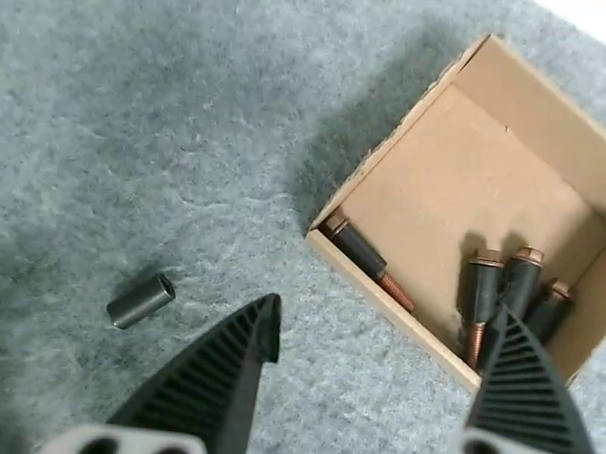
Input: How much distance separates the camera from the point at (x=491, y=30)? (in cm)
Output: 28.9 centimeters.
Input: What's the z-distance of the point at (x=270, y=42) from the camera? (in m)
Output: 0.277 meters.
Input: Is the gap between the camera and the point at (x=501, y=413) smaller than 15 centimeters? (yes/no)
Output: Yes.
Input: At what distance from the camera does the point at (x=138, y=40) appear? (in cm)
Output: 27.0 centimeters.
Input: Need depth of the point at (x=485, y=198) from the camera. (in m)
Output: 0.273 meters.
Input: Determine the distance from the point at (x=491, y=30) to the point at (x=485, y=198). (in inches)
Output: 4.6 inches.
